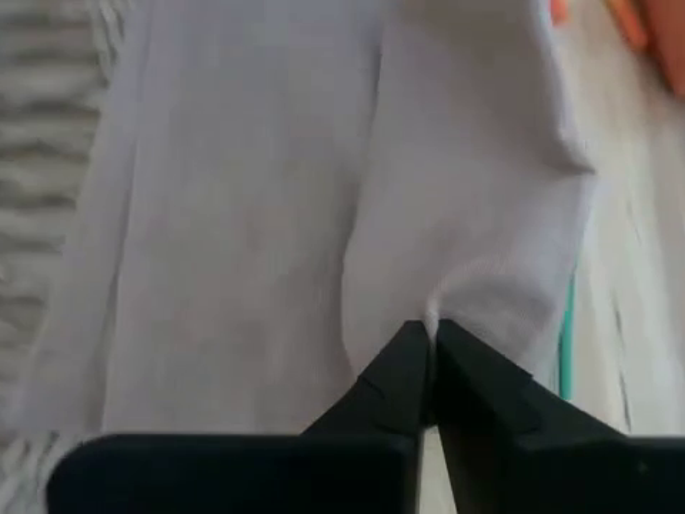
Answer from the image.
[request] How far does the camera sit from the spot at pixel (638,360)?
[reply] Around 22.2 cm.
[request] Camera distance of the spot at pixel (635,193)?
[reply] Around 25.4 cm.
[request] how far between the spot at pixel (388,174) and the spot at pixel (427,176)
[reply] Around 1.6 cm.
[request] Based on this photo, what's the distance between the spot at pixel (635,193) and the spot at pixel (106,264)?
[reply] Around 26.9 cm.
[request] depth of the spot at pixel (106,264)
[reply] Around 14.9 cm.
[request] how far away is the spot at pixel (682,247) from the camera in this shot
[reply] Around 25.8 cm.
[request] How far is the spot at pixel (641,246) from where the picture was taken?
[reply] Around 24.5 cm.
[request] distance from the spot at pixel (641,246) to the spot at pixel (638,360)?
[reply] Around 6.6 cm.
